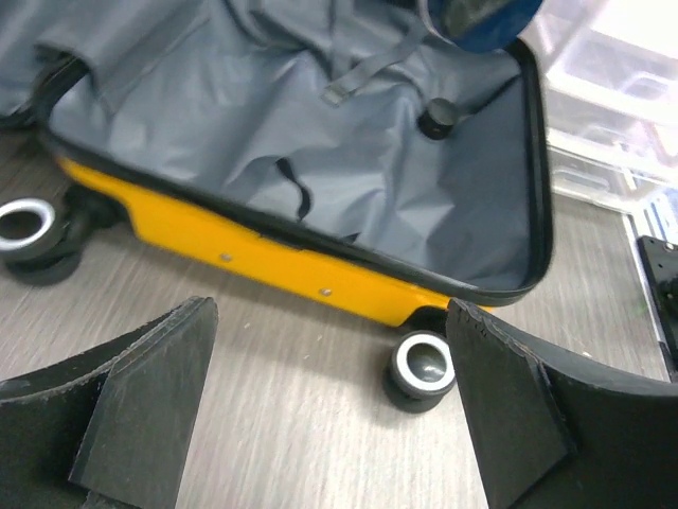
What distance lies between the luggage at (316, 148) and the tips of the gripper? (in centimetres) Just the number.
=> 34.7
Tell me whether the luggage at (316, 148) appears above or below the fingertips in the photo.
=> above
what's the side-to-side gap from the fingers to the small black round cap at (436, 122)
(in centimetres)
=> 13.1 to the right
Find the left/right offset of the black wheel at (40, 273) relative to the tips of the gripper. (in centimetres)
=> 23.1 to the left
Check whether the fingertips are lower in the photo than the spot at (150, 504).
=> no
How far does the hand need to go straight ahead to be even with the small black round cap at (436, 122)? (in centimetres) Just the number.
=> 39.2
